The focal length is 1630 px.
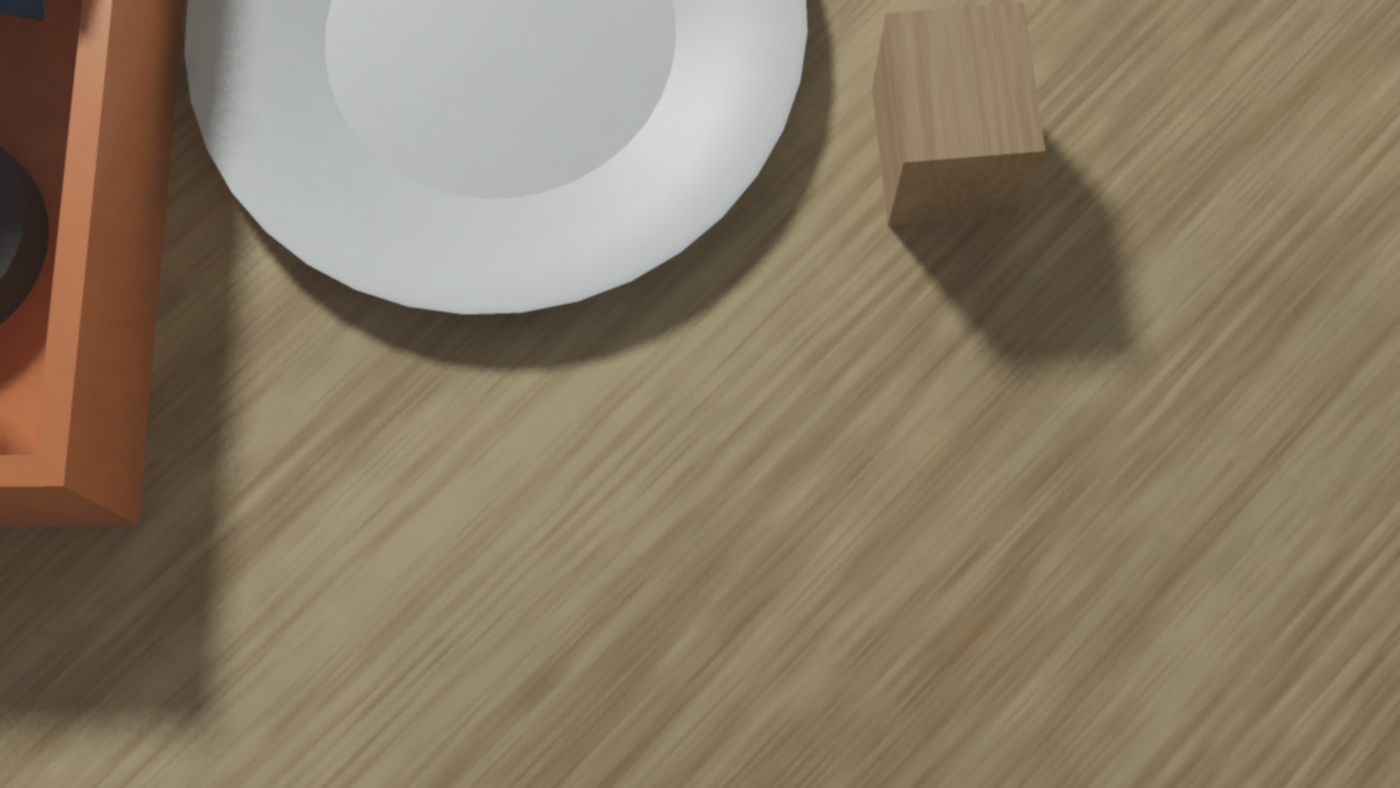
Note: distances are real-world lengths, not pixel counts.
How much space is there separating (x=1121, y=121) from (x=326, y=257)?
33.5 centimetres

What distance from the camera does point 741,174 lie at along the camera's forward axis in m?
0.662

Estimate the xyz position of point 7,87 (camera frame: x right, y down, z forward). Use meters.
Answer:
(-0.296, -0.131, 0.696)

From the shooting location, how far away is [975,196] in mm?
651

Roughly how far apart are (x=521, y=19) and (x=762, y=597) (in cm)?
26.8

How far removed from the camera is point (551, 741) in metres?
0.623

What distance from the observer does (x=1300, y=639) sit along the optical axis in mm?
627

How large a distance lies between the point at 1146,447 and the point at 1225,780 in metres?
0.131

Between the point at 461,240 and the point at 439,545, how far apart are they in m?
0.125

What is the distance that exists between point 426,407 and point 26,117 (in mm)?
217

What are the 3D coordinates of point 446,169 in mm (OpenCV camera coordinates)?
(-106, -94, 681)

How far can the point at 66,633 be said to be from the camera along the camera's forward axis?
637 millimetres

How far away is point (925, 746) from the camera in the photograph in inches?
24.39

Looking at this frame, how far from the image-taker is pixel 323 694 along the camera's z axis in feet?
2.064

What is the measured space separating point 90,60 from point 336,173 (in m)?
0.105

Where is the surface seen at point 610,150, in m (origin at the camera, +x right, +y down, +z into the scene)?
(-0.038, -0.102, 0.682)

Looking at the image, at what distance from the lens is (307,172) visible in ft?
2.209

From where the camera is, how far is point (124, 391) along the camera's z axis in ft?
2.082
